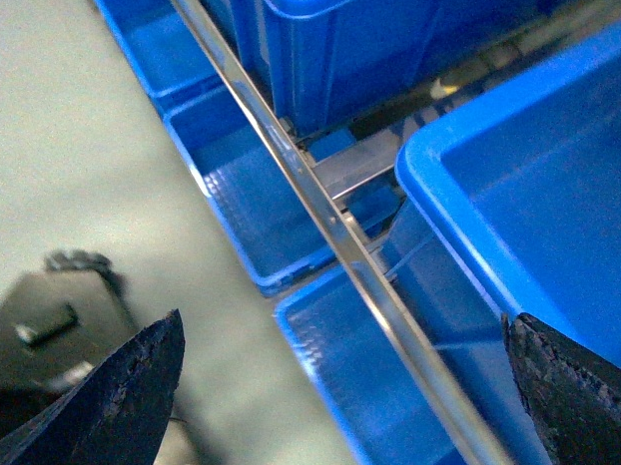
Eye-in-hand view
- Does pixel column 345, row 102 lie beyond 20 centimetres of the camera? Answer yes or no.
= yes
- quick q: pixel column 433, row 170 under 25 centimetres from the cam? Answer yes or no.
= yes
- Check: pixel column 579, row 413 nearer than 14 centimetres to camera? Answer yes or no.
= yes
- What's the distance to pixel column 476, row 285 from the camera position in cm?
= 16.3
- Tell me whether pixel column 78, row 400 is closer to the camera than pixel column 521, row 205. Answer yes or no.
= yes
